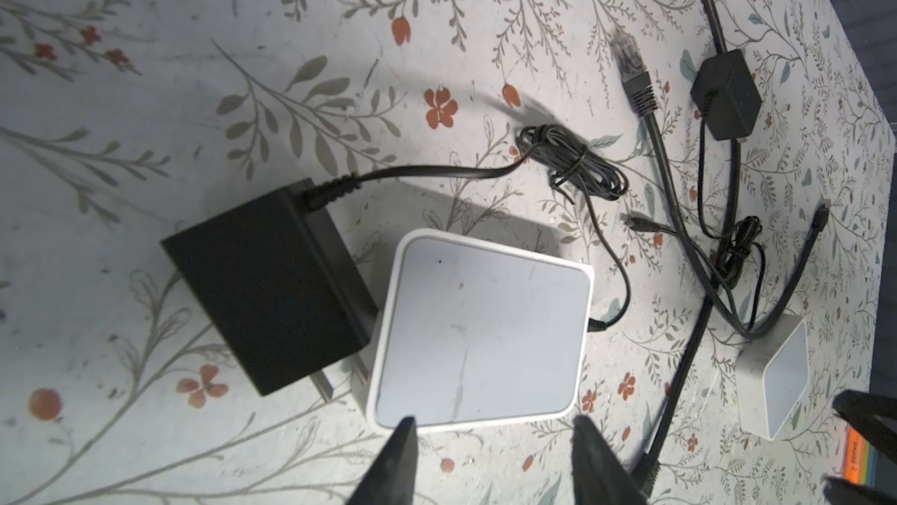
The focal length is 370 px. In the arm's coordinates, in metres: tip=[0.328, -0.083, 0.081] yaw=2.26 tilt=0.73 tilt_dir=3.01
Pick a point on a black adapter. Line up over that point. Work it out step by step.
Black adapter: at (727, 98)
Where the gripper would land: (418, 379)
Gap right in the image ≈ 0.226 m
Gap up in the image ≈ 0.138 m
Image right, in the arm's axes = (cos(yaw), sin(yaw)) = (cos(2.26), sin(2.26)) = (-0.636, 0.772)
Image up, in the arm's axes = (-sin(yaw), cos(yaw)) = (-0.772, -0.636)
Move = gap right × image right + gap up × image up = 0.226 × (-0.636, 0.772) + 0.138 × (-0.772, -0.636) = (-0.250, 0.087) m
New position = tip + move = (0.328, -0.083) + (-0.250, 0.087) = (0.078, 0.004) m
Distance to move = √((-0.250)² + 0.087²) = 0.265 m
Lined up to begin with (within 0.02 m)? 0.265 ≥ 0.02, so no
